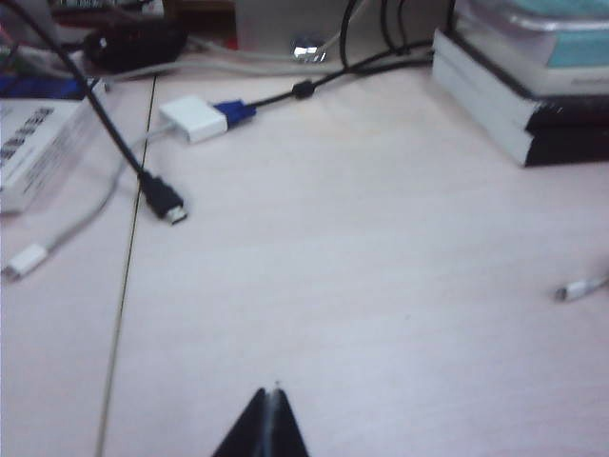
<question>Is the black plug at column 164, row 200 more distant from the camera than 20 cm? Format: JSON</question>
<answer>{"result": true}</answer>
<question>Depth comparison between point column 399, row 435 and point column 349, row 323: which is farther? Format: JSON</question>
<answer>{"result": "point column 349, row 323"}</answer>
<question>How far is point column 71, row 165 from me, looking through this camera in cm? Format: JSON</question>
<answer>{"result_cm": 36.0}</answer>
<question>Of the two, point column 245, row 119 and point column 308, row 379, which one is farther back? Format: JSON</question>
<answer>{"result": "point column 245, row 119"}</answer>
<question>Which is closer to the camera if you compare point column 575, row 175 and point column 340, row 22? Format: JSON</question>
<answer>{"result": "point column 575, row 175"}</answer>
